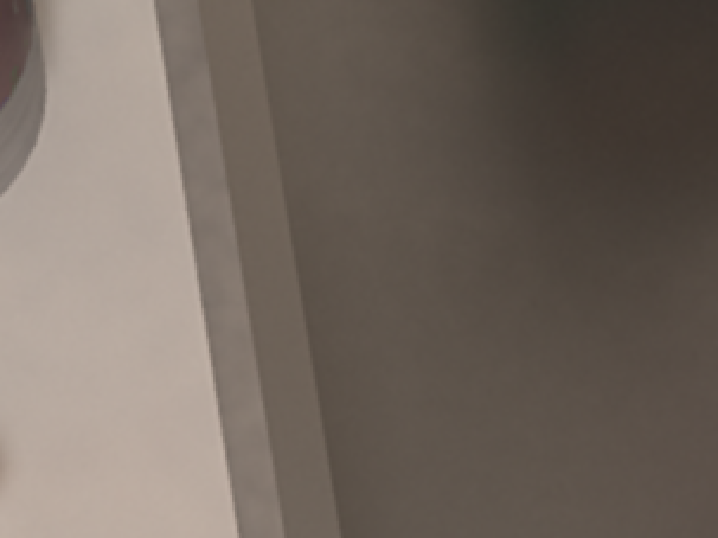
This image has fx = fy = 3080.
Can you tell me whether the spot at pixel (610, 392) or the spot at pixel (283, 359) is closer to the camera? the spot at pixel (283, 359)
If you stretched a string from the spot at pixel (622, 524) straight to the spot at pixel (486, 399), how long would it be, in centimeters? 3.3cm
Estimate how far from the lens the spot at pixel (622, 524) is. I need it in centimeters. 55.7cm
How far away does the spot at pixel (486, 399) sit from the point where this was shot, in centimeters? 56.2cm
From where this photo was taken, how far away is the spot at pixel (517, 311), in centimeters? 56.7cm
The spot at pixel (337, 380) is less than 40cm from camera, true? no
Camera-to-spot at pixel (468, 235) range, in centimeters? 57.1cm
